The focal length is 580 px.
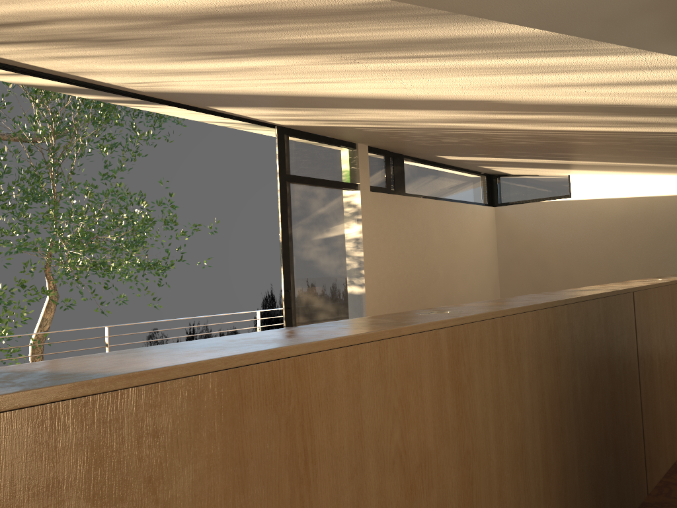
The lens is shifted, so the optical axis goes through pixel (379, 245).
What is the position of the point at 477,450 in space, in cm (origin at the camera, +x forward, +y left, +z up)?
(156, -26, -55)

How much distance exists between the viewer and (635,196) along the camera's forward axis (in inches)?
283

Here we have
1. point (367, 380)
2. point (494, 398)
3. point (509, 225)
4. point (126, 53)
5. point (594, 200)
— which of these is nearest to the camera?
point (367, 380)

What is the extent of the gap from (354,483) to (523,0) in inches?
66.5

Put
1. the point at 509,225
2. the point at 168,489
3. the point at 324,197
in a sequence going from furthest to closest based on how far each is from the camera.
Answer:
the point at 509,225
the point at 324,197
the point at 168,489

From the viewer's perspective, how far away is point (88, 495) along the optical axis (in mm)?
771

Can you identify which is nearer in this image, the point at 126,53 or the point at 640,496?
the point at 640,496

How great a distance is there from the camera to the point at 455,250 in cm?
748

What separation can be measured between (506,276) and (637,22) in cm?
628

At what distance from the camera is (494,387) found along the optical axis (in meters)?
1.65

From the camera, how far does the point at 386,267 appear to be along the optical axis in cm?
632

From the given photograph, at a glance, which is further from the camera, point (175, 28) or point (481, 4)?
point (175, 28)

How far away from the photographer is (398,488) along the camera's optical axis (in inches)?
50.5

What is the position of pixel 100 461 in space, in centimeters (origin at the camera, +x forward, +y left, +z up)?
(79, 38, -29)

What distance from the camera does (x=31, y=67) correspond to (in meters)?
3.60

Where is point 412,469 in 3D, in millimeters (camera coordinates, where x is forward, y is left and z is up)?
(1326, -74, -508)

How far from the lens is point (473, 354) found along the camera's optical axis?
5.16 ft

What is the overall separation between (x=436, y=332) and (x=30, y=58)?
10.4 feet

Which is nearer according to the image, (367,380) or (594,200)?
(367,380)

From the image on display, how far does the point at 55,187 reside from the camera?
7.98 m

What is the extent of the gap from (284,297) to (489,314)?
147 inches

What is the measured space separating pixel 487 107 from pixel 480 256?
437 centimetres

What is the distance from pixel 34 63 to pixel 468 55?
261 centimetres
